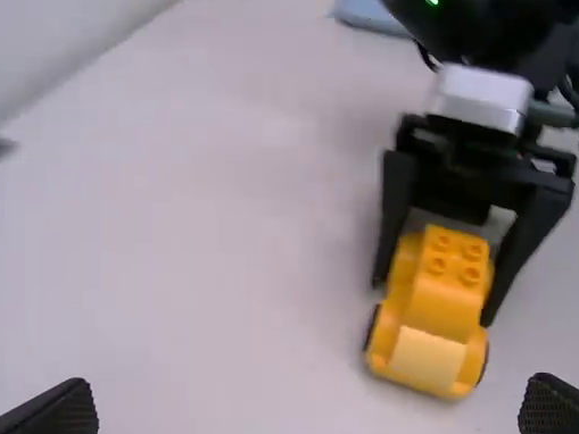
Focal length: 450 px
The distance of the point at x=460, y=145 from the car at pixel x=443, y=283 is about 3.6 inches.
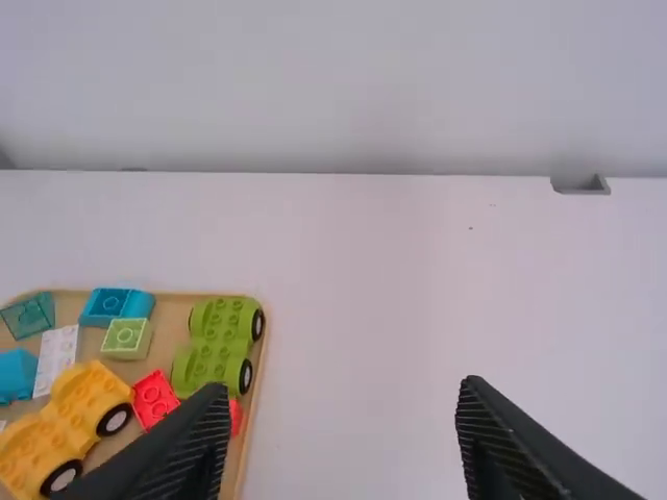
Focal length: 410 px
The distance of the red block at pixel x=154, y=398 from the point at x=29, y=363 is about 4.8 inches.
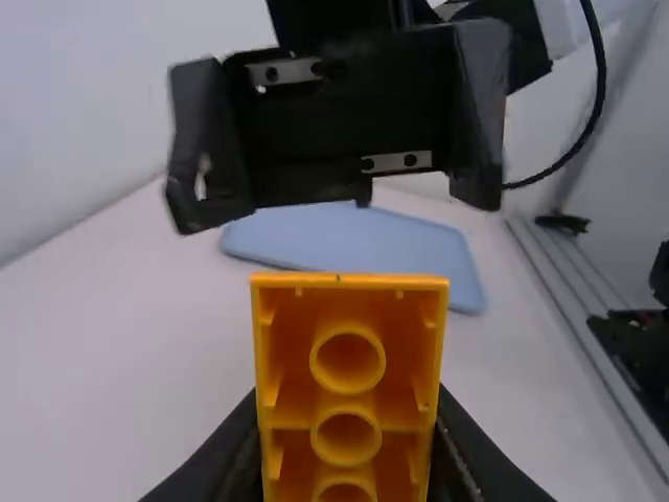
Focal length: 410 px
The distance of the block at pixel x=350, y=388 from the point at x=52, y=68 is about 22.2 inches.
